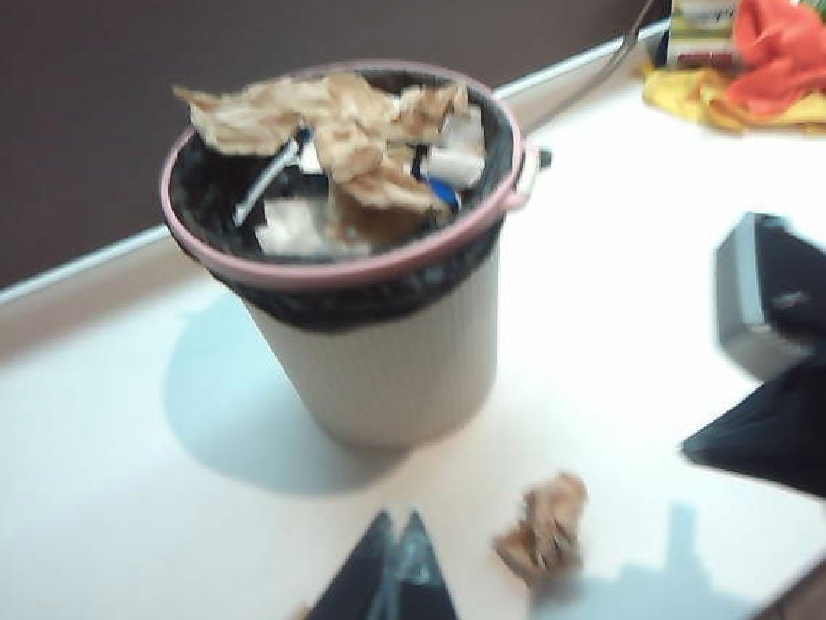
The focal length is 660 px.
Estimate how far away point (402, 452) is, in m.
0.580
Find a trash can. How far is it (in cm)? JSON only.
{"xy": [383, 338], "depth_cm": 44.6}
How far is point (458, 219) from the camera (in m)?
0.402
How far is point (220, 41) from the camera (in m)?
0.702
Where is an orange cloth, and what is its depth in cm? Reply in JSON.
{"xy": [797, 55], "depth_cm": 87.0}
